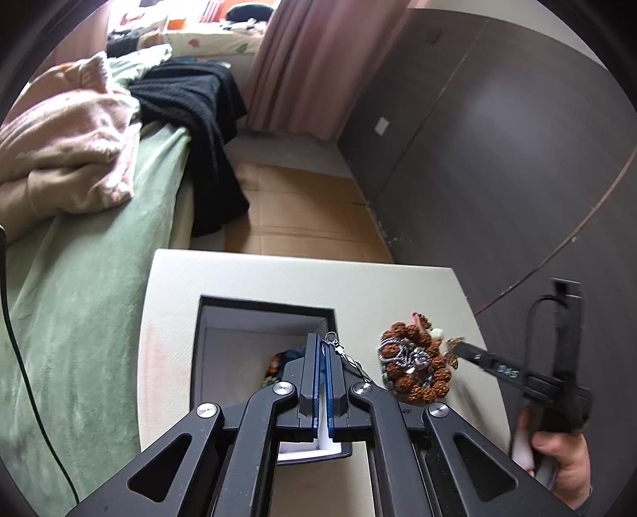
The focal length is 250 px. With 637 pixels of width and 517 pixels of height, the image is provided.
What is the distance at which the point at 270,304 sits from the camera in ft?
0.58

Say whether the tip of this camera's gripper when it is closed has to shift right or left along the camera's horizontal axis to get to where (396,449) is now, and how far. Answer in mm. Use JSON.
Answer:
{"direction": "right", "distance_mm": 20}

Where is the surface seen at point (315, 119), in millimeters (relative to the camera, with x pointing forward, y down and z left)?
(1280, -965, 35)

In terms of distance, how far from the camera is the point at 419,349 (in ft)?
0.80

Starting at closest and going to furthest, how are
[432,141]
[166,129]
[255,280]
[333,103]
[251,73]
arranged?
[255,280] < [166,129] < [432,141] < [251,73] < [333,103]

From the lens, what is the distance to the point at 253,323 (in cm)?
19.2

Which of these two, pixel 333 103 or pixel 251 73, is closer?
pixel 251 73

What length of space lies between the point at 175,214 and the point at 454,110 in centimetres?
96.5

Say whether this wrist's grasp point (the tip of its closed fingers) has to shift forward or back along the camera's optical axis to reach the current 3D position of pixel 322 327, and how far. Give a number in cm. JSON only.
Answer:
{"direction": "forward", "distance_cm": 6.3}

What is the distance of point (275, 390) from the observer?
0.08 meters

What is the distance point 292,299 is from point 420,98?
108.0 cm

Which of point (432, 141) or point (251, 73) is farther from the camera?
point (251, 73)

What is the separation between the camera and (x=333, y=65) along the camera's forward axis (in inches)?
38.48

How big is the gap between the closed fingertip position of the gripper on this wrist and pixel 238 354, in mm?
99

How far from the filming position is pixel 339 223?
1041 mm

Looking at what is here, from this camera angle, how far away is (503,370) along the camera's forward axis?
0.491ft

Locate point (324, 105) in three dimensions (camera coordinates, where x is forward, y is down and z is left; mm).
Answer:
(1197, -1017, -23)

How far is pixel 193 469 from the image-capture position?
41 millimetres

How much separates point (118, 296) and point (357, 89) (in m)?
1.54

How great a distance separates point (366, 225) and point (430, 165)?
0.41 metres

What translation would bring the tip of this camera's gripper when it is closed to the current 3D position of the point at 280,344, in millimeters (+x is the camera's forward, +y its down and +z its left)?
(79, 25, 35)

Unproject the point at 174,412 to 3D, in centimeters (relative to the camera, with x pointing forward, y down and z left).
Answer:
(14.5, 10.7, 11.5)

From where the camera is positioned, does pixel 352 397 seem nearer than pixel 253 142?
Yes

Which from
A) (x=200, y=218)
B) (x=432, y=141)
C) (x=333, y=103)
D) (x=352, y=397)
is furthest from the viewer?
(x=333, y=103)

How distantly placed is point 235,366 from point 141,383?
86 millimetres

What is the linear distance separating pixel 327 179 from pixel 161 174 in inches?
40.31

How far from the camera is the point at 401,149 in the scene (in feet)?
3.13
